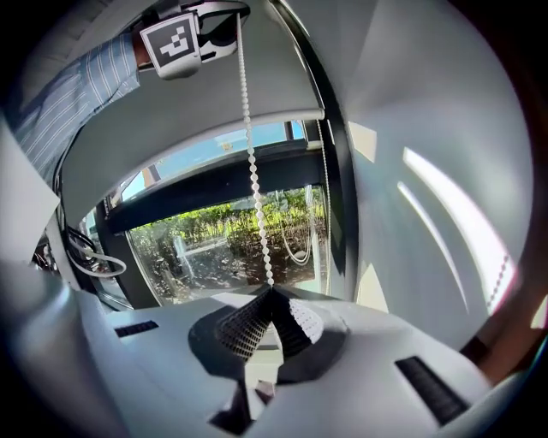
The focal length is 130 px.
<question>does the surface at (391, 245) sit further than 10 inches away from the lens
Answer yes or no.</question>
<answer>no</answer>
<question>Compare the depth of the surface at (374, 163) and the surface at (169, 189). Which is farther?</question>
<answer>the surface at (169, 189)</answer>
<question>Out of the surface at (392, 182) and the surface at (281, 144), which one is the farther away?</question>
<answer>the surface at (281, 144)</answer>
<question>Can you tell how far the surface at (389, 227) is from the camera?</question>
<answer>5.8 inches</answer>
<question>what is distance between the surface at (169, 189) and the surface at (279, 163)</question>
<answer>11.1 inches</answer>
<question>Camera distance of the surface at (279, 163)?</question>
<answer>10.2 inches</answer>
